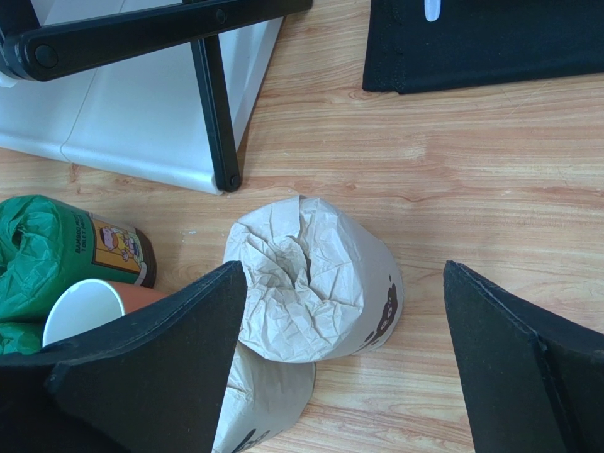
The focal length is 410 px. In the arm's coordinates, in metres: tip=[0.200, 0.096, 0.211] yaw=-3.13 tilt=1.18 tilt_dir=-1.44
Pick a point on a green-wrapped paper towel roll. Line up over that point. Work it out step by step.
Green-wrapped paper towel roll: at (37, 246)
Going straight down, the gripper lands at: (416, 310)
Gap right in the image ≈ -0.286 m
Gap up in the image ≈ 0.051 m
Image right, in the arm's axes = (cos(yaw), sin(yaw)) = (cos(-3.13), sin(-3.13)) = (-1.000, -0.012)
Image up, in the arm's axes = (-sin(yaw), cos(yaw)) = (0.012, -1.000)
Move = gap right * image right + gap up * image up = -0.286 * (-1.000, -0.012) + 0.051 * (0.012, -1.000) = (0.287, -0.048) m
Goal = tip + move = (0.200, 0.096) + (0.287, -0.048) = (0.487, 0.048) m
Length of the move = sqrt(0.287^2 + (-0.048)^2) = 0.291 m
Lined up before moving (within 0.02 m)? 0.291 >= 0.02, so no
